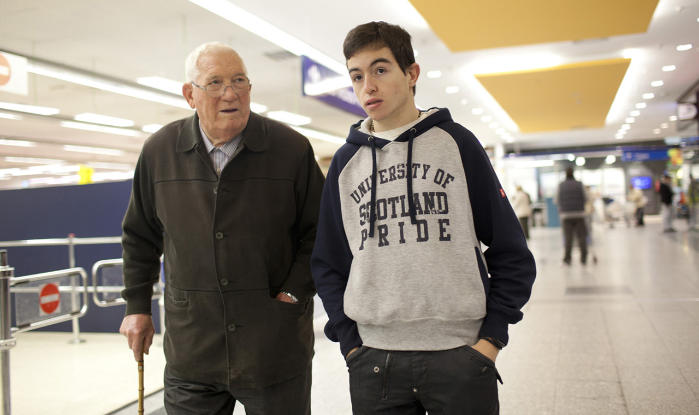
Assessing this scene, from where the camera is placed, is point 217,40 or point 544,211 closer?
point 217,40

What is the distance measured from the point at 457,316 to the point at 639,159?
1003 inches

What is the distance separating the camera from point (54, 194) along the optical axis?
16.6 feet

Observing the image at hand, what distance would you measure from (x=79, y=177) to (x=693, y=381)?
21.9 m

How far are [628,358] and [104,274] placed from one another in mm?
4448

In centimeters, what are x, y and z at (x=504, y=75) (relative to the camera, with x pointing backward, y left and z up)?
(-998, -293, 249)

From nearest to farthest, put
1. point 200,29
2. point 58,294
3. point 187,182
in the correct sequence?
point 187,182 < point 58,294 < point 200,29

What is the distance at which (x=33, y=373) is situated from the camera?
4.40m

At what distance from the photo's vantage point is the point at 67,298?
3.89m

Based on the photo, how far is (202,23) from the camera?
7016 mm

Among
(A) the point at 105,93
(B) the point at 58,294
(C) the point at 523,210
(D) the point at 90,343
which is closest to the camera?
(B) the point at 58,294

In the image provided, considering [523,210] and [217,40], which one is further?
[523,210]

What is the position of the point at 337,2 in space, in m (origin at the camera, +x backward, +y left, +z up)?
(-6.46, 0.14, 2.50)

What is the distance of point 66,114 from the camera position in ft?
38.1

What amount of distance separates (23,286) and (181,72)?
6.67 metres

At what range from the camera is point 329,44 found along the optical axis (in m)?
8.12

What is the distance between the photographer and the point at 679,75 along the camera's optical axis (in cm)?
1130

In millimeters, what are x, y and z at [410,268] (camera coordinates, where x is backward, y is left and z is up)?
(-1236, -142, -142)

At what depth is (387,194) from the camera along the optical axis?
130cm

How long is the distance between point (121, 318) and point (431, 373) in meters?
5.18

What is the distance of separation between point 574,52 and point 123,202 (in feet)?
25.7

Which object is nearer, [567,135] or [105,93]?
[105,93]

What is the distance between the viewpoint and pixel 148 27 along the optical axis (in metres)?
7.10
